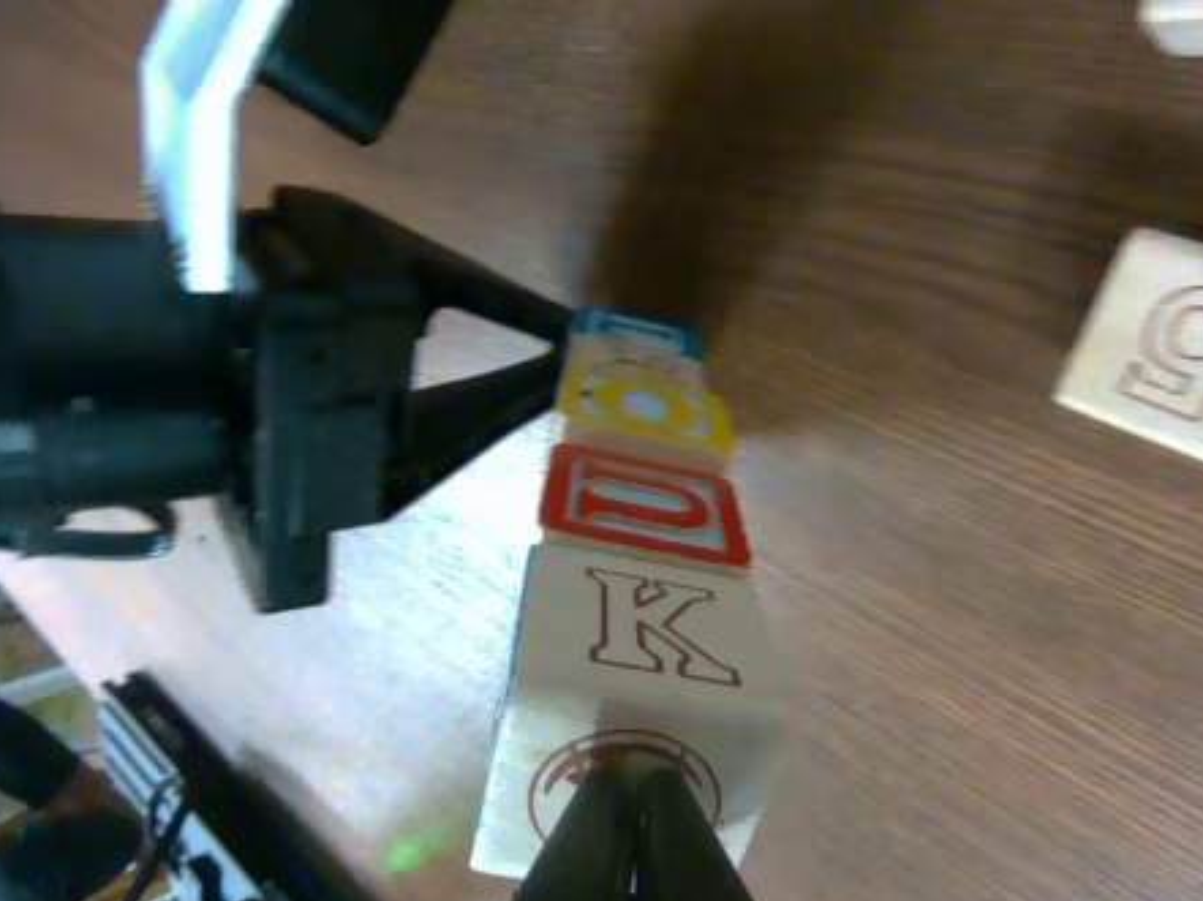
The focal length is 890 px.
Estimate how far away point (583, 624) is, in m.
0.098
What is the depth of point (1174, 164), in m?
0.155
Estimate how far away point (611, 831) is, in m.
0.076
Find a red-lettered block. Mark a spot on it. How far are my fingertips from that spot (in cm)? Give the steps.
Where the fingertips would meet: pixel (627, 811), depth ≈ 9.5 cm
Red-lettered block: pixel (627, 504), depth ≈ 12.6 cm
Forward = object depth - fingertip depth = 12.6 - 9.5 = 3.1 cm
Right of the fingertips ≈ 0.0 cm
Down from the fingertips ≈ -3.2 cm
Total distance = √(forward² + right² + down²) = √(3.1² + 0.0² + (-3.2)²) = 4.5 cm
